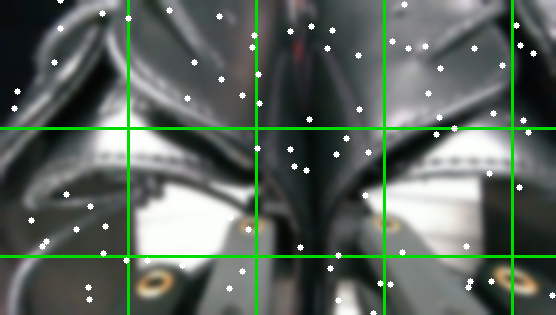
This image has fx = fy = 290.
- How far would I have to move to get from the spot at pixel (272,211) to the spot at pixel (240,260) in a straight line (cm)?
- Straight line: 2 centimetres.
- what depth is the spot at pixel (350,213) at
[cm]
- I'd estimate 8 centimetres.
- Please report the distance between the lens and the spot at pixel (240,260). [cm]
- 6 centimetres or so.
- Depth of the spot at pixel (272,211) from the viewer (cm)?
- 8 centimetres or so.
